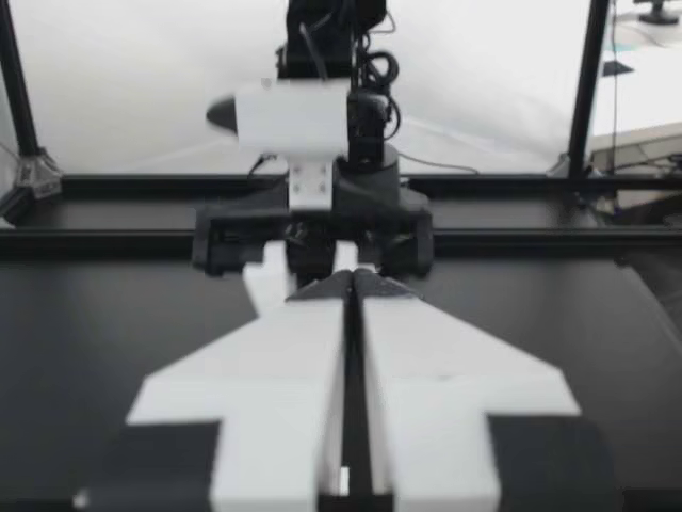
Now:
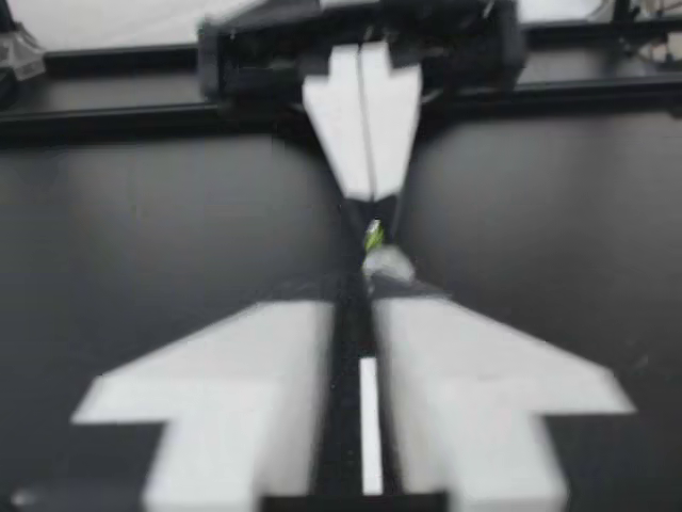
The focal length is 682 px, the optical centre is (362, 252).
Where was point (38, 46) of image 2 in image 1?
[57, 169]
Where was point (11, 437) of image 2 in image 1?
out of view
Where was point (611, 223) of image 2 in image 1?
[559, 356]
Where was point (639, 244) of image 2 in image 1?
[583, 376]
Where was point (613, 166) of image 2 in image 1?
[563, 306]
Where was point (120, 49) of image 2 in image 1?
[131, 176]
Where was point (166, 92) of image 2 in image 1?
[170, 217]
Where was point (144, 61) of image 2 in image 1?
[151, 187]
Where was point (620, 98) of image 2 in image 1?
[572, 246]
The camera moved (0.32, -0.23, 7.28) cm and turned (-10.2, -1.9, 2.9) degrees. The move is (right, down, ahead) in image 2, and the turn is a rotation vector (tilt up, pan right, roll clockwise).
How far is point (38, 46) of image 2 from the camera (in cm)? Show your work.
In image 1: (57, 169)
Lens distortion: small
With the camera's turn undone = (57, 169) rotated by (10.2, 1.9, -2.9) degrees = (66, 60)
Shift in x = 66 - 38 = 28 px
Pixels from centre = 66 - 362 = -296 px
Depth = (focal length * move right - pixels from centre * move ahead) / shift = (682 * 0.32 - (-296) * 7.28) / 28 = (218.24 - (-2154.88)) / 28 = 2373.12 / 28 = 84.8 cm
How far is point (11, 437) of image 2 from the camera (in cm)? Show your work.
In image 1: out of view, so can't triangulate
Estimated depth ~ 40.5 cm
